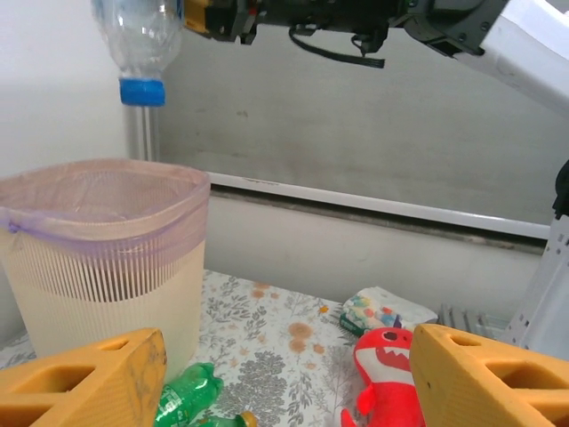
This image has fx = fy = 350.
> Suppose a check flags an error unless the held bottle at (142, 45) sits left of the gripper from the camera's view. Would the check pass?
yes
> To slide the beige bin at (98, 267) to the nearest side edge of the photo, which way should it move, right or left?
left
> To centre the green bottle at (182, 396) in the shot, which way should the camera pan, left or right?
left
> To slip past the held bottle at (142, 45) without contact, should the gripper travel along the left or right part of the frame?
right
